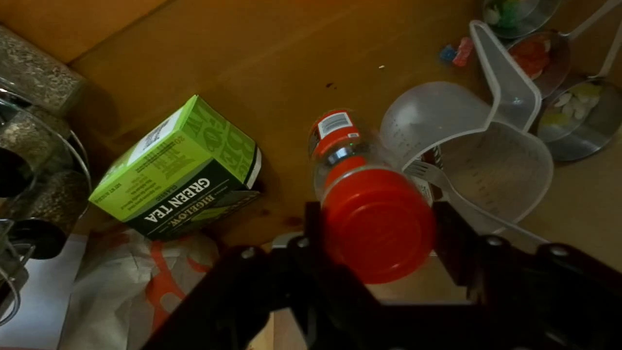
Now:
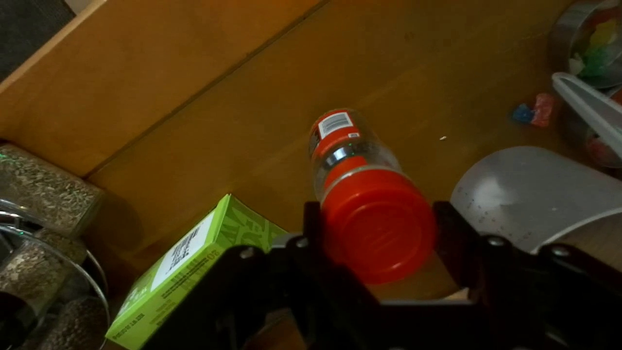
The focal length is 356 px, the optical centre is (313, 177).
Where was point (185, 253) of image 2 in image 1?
[156, 138]
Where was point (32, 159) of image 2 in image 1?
[21, 41]
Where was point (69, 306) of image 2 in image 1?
[55, 176]
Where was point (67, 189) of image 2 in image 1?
[54, 72]
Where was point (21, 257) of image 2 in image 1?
[16, 126]
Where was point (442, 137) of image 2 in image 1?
[381, 66]
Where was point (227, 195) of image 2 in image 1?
[195, 96]
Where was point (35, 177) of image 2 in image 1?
[25, 57]
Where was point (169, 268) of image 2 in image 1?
[142, 148]
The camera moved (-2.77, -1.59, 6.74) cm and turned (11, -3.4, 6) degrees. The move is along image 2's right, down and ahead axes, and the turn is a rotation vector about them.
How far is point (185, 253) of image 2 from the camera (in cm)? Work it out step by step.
In image 1: (156, 138)
Lens distortion: small
Without the rotation = (156, 138) rotated by (-11, 3.4, -6) degrees = (181, 222)
Disparity in y = 222 - 253 = -31 px
Pixels from centre = 222 - 177 = 45 px
Depth = (focal length × move down - pixels from centre × move ahead) / disparity = (356 × (-1.59) - 45 × 6.74) / (-31) = (-566.04 - 303.3) / (-31) = -869.34 / (-31) = 28.0 cm
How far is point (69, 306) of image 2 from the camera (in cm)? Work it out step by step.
In image 1: (55, 176)
Lens distortion: small
Without the rotation = (55, 176) rotated by (-11, 3.4, -6) degrees = (85, 269)
Disparity in y = 269 - 306 = -37 px
Pixels from centre = 269 - 177 = 92 px
Depth = (focal length × move down - pixels from centre × move ahead) / disparity = (356 × (-1.59) - 92 × 6.74) / (-37) = (-566.04 - 620.08) / (-37) = -1186.12 / (-37) = 32.1 cm
